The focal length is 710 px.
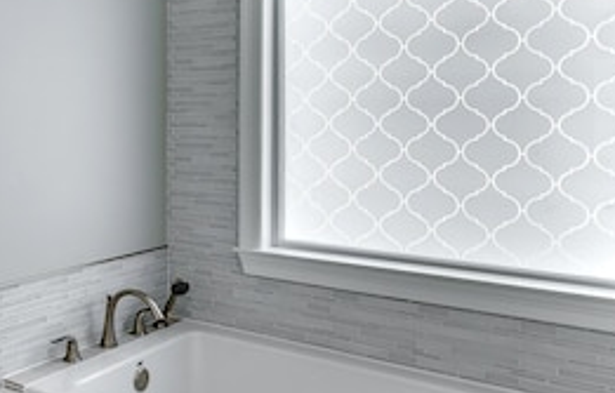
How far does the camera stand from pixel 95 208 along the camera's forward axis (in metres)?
2.34

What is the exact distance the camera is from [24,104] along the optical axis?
6.60 ft

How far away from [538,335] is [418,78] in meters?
0.82

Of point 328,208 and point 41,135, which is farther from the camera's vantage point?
point 328,208

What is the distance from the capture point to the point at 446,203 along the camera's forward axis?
7.74ft

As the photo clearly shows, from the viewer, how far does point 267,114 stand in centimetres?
251

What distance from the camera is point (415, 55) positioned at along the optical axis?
2351 mm

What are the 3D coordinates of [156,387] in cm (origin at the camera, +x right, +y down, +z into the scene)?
(-51, 64, 237)

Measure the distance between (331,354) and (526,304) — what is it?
0.61 meters

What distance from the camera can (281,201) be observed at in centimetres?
256

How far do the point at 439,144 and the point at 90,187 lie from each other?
1.13 m

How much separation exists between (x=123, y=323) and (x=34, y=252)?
1.73 feet

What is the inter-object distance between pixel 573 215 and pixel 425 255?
1.41ft

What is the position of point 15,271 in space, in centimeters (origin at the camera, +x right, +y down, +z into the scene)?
(-87, 23, 202)

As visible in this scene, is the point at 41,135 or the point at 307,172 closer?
the point at 41,135

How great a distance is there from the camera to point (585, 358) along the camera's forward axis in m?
2.15

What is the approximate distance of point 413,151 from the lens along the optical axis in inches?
94.1

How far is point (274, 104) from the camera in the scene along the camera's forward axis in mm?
2526

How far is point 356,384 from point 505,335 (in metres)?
0.45

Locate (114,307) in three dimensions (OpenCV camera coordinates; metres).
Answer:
(-0.65, 0.37, 2.33)
